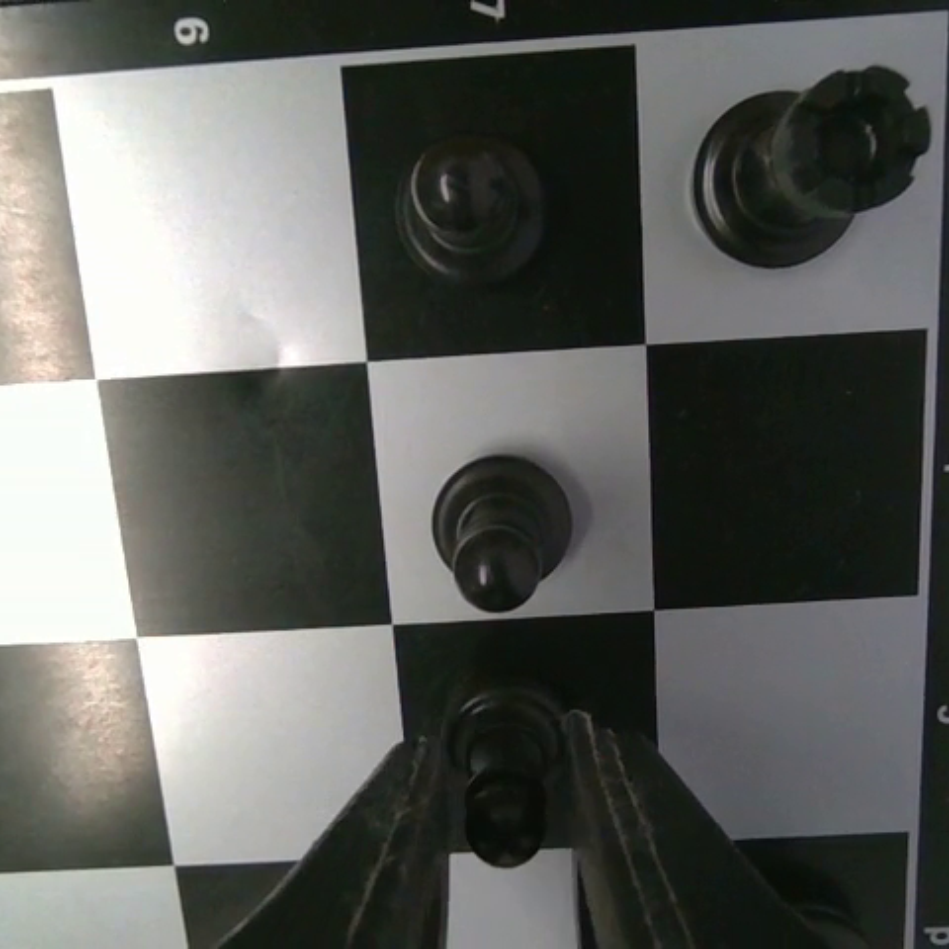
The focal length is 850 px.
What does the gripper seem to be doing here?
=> Gripping or positioning around a chess pawn
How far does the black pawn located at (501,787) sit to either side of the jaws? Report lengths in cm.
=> left by 0.3 centimetres
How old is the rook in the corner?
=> I can't tell the rook's age from a photo.
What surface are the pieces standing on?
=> A black and white chessboard
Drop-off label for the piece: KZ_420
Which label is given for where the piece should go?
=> The piece should go to KZ_420.
